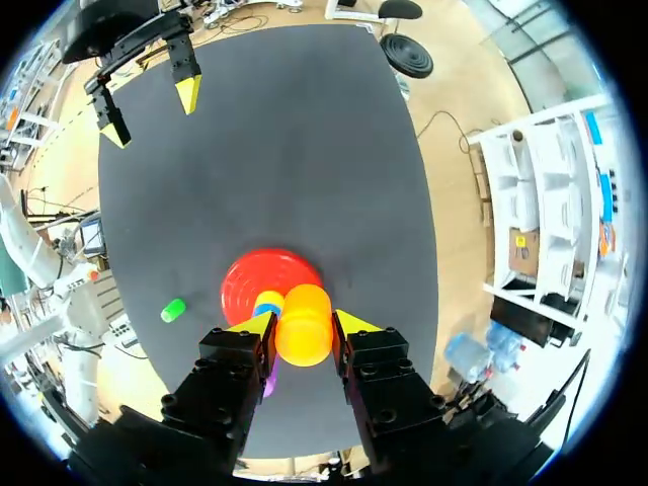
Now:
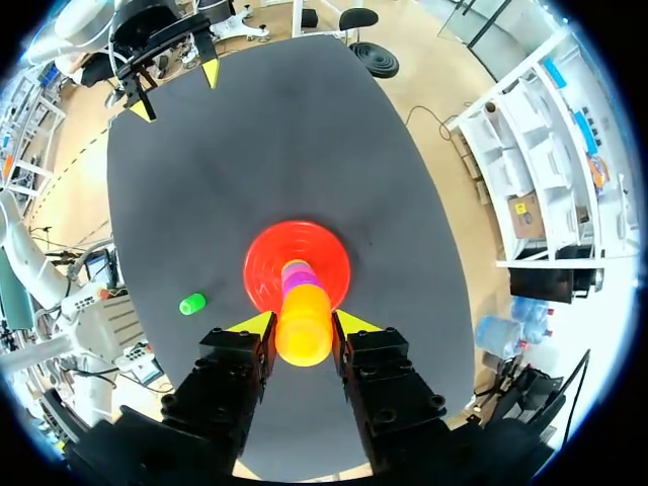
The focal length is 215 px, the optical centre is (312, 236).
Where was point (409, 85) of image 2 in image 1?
[438, 88]
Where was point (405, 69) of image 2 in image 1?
[438, 70]
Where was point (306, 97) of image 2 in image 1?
[315, 105]
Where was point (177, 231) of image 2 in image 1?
[162, 237]
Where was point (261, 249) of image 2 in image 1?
[240, 276]
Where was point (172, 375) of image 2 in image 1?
[153, 359]
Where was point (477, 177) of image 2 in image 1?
[485, 198]
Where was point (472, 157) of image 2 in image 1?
[485, 176]
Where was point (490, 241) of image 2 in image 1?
[482, 263]
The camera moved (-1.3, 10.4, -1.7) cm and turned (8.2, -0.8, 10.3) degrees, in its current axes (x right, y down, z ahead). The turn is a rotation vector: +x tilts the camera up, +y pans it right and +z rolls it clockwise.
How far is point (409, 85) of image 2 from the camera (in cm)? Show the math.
Same point in image 1: (438, 88)
Lens distortion: too large to triangulate
Estimated depth ~ 119.6 cm
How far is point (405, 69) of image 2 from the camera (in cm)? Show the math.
Same point in image 1: (438, 70)
Lens distortion: too large to triangulate
Estimated depth ~ 121.0 cm
